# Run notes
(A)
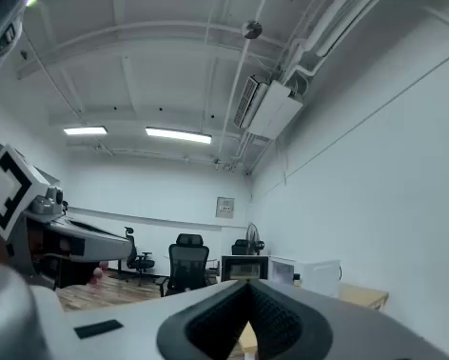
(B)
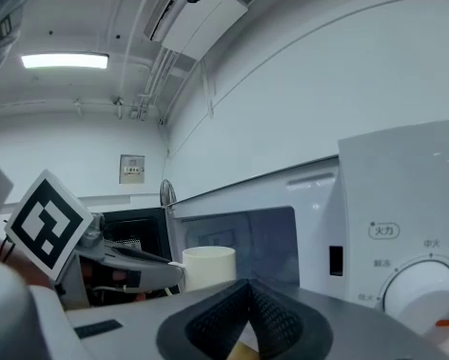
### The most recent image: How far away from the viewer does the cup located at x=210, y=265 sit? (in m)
Approx. 0.17 m.

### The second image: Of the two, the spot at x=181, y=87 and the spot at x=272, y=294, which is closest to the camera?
The spot at x=272, y=294.

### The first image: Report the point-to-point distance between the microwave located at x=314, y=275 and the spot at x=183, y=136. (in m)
Approx. 2.74 m.

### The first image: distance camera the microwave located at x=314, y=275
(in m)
Approx. 0.52 m.

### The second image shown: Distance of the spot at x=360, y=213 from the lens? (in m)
Approx. 0.05 m.

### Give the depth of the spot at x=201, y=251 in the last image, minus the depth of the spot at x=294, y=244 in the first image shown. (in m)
-1.40 m.

